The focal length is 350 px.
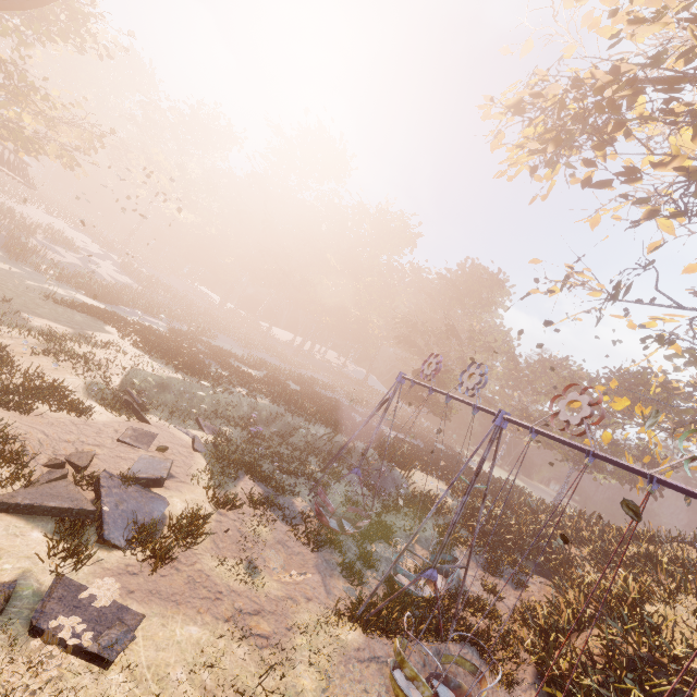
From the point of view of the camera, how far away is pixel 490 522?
63.8 ft

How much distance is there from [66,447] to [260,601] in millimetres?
6965

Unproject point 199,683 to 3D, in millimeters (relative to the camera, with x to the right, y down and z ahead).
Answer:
(-2356, 5308, 5523)

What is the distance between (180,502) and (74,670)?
4.96 metres

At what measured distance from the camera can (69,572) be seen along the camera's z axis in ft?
20.2

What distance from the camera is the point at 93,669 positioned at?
16.5ft

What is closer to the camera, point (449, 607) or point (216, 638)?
point (216, 638)

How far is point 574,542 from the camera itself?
2080cm

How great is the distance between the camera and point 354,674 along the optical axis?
7039mm

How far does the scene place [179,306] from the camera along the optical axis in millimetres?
46094

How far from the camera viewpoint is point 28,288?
22016 millimetres

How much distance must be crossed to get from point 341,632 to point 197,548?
3.89 meters

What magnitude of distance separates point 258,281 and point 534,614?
2260 inches

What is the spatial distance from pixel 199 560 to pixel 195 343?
25.4 meters

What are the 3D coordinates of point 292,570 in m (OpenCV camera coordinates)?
(-1.61, 6.38, 10.03)

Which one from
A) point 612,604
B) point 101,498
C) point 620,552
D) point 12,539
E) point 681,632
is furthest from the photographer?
point 620,552

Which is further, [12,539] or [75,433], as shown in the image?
[75,433]

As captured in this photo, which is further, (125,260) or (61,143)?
(125,260)

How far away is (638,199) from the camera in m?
15.0

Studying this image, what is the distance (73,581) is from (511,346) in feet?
172

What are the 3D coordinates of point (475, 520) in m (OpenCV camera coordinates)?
(6.97, 9.43, 19.16)

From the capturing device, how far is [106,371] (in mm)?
14812

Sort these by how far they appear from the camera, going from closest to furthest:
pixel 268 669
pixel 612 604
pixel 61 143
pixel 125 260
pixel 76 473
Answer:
pixel 268 669, pixel 76 473, pixel 612 604, pixel 61 143, pixel 125 260
